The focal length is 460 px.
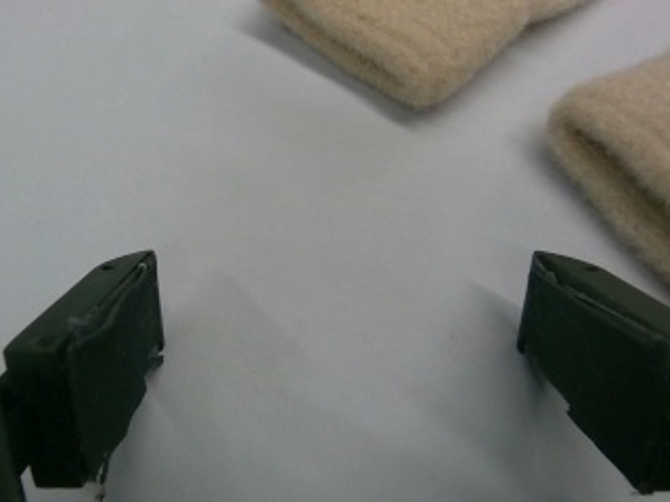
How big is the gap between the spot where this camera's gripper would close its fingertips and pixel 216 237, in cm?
3.4

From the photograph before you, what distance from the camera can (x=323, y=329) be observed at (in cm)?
10.8

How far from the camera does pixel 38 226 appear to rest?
11.5cm

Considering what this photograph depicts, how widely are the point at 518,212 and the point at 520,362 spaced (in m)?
0.042

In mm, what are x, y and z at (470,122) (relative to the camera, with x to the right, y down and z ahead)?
(41, -39, 141)

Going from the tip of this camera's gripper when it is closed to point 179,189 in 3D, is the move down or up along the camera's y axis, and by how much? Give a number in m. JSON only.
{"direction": "up", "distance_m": 0.024}

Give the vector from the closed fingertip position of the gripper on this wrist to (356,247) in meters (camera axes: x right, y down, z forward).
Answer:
(0.005, -0.007, 0.006)

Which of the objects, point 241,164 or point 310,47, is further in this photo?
point 310,47

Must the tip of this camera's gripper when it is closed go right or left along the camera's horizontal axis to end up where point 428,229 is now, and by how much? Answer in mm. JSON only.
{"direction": "right", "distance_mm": 24}

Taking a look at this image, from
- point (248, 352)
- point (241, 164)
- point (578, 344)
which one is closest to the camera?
point (578, 344)

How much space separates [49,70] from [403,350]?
14.2 centimetres

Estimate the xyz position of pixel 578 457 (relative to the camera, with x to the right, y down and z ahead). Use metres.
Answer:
(0.051, 0.043, 0.099)

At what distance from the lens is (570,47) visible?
0.527 ft

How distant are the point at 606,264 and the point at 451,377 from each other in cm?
5.3

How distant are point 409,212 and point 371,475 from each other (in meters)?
0.066

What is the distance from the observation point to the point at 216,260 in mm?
114

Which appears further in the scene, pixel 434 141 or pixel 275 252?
pixel 434 141

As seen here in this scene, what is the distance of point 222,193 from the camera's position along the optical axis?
0.406ft

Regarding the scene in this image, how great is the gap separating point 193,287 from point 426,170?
7.2cm

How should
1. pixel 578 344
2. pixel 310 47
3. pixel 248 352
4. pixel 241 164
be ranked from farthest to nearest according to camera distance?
pixel 310 47, pixel 241 164, pixel 248 352, pixel 578 344

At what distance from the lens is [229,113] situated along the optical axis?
0.137 metres

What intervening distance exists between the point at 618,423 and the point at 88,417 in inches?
3.03

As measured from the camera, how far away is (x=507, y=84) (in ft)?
0.492

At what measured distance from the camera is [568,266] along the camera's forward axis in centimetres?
8.4

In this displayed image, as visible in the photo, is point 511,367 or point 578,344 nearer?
point 578,344

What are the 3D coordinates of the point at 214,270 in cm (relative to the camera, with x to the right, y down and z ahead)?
(-3.0, 0.5, 11.3)

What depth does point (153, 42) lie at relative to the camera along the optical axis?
0.151 m
